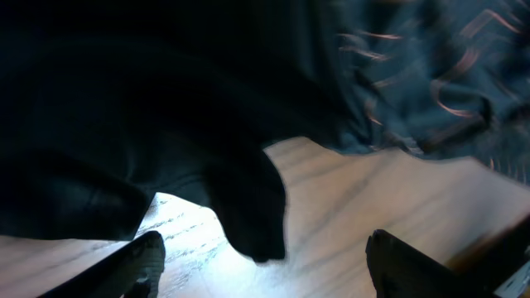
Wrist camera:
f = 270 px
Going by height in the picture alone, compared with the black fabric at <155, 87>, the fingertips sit lower.
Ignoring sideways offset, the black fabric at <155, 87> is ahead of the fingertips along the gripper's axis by 18 millimeters.
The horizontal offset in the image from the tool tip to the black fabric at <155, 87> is 36 millimeters left.
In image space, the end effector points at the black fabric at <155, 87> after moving up.
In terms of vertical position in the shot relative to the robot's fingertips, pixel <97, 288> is further down.
